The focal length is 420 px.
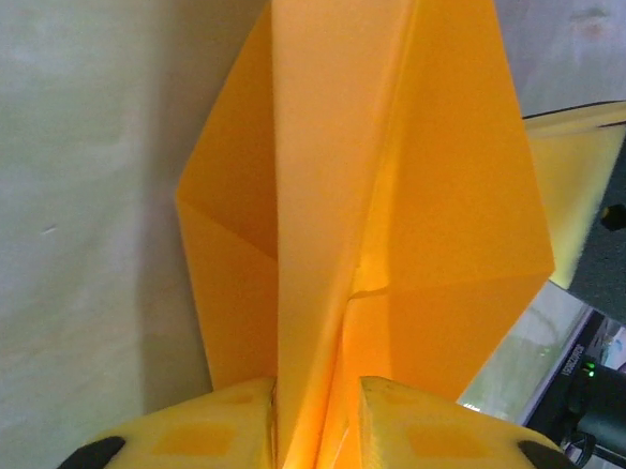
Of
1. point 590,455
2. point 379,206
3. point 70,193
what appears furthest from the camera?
point 590,455

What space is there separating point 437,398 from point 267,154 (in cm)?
5.5

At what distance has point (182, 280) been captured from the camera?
0.076m

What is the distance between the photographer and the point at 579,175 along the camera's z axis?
8.8 centimetres

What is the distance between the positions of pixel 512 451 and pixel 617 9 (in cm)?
29.1

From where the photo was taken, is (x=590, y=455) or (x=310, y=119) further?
(x=590, y=455)

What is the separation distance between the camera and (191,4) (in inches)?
2.66

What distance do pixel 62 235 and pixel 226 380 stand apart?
4.1 cm

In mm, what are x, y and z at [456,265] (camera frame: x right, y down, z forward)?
(29, 6, 86)

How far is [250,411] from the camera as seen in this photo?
0.073 meters

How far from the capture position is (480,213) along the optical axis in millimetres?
84

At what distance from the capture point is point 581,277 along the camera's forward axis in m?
0.093

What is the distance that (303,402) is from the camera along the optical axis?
77mm

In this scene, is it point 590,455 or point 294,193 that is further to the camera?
point 590,455

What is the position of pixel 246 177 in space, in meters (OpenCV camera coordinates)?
(-0.012, -0.010, 0.075)

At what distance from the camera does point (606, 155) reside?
0.085 meters

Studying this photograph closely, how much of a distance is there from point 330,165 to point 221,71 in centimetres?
2.6

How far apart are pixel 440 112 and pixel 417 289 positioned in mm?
35

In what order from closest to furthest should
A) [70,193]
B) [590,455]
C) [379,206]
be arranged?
[70,193]
[379,206]
[590,455]

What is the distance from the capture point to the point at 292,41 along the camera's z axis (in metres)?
0.064

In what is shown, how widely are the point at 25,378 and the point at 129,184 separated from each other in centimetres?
3.2

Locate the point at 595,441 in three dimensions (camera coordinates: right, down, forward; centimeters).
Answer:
(21.9, 16.1, 32.1)
